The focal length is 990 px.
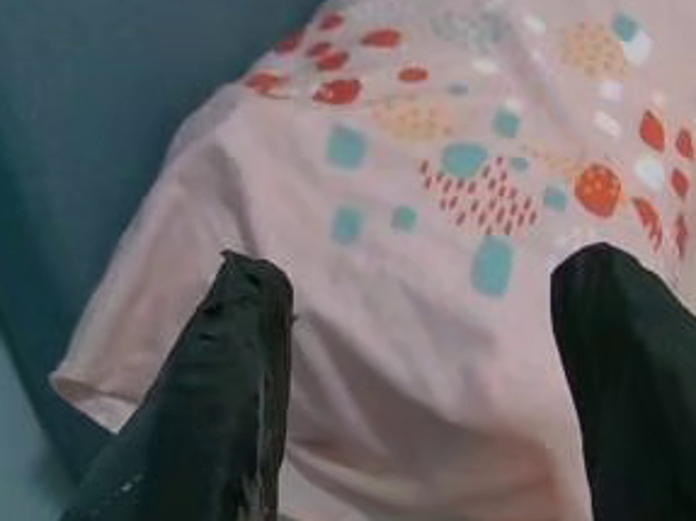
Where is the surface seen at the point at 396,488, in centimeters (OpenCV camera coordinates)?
(2.9, 13.5, 60.3)

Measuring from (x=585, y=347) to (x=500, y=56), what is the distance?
1.969 feet

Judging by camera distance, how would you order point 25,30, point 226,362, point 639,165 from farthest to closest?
point 639,165 → point 25,30 → point 226,362

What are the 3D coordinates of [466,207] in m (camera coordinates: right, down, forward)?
(0.069, -0.031, 0.576)

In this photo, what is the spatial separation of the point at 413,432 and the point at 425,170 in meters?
0.152

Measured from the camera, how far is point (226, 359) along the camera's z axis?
3.28 inches

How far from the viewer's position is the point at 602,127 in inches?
25.67

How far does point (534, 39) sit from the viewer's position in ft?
2.272

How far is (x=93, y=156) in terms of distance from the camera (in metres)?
0.607

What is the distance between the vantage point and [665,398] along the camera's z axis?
0.263ft

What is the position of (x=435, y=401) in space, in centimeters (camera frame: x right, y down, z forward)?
(4.7, 7.5, 54.3)

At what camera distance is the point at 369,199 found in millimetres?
582

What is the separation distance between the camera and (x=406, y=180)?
1.921 feet

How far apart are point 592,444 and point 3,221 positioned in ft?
1.823

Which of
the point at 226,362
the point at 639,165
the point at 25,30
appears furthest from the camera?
the point at 639,165

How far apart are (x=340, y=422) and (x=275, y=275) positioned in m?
0.504

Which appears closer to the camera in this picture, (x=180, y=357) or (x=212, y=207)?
(x=180, y=357)

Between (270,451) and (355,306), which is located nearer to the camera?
(270,451)

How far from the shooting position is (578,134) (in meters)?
0.634

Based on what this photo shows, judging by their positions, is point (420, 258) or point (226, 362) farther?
point (420, 258)

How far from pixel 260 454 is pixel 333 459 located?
1.834ft

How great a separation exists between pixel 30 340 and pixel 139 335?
107 millimetres

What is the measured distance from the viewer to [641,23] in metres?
0.737
